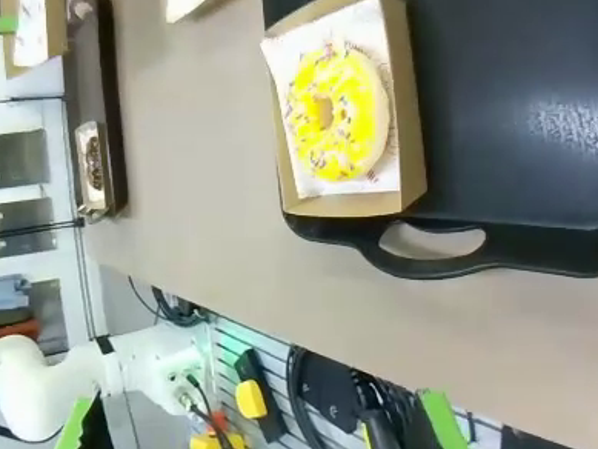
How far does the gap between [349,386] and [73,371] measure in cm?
54.9

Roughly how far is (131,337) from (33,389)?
8.73 inches

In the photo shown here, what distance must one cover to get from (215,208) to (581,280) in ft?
1.382

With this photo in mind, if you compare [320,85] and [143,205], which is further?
[143,205]

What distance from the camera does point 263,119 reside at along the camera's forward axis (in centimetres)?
51.2

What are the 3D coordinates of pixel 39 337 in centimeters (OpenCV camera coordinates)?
(-203.2, 88.0, 397.8)

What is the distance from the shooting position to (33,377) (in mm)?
871

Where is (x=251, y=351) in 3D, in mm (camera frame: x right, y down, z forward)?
(-76, 205, 884)

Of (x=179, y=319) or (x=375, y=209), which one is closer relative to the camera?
(x=375, y=209)

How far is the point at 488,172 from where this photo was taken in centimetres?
31.5

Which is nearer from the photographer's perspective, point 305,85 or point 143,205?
point 305,85

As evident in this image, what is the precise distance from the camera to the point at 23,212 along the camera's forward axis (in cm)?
398.6

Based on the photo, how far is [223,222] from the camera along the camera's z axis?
0.605 metres

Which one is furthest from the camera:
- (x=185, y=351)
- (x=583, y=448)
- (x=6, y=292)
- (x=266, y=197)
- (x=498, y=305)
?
(x=6, y=292)

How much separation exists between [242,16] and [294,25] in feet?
0.470

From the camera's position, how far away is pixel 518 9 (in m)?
0.279

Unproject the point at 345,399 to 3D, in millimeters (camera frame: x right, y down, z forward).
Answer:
(60, 216, 671)

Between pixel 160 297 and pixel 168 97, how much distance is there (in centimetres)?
51.2

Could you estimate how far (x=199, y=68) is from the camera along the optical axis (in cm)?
60.6

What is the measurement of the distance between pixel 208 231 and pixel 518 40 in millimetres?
435

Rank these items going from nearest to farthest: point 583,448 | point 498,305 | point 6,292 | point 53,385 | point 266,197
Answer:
point 583,448 < point 498,305 < point 266,197 < point 53,385 < point 6,292

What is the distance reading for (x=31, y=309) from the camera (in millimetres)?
3942

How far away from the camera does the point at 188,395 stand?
99.6cm
